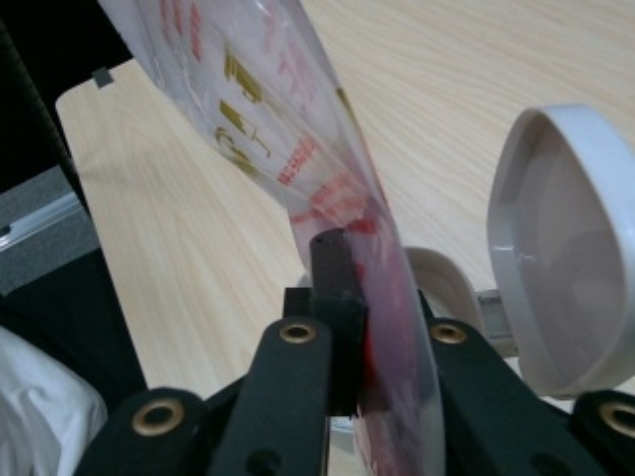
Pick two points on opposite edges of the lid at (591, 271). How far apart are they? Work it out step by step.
Physical size ≈ 7.1 cm
Edges: (545, 107), (622, 382)
Size in pixels = √((622 - 545)² + (382 - 107)²) = 286 px
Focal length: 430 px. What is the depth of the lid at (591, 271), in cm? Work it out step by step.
Depth = focal length × physical size / size in pixels = 430 × 7.1 / 286 = 10.7 cm
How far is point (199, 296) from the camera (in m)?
0.319
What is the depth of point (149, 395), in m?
0.063
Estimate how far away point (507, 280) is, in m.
0.157
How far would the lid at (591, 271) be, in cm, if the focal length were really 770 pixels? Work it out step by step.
Depth = focal length × physical size / size in pixels = 770 × 7.1 / 286 = 19.1 cm
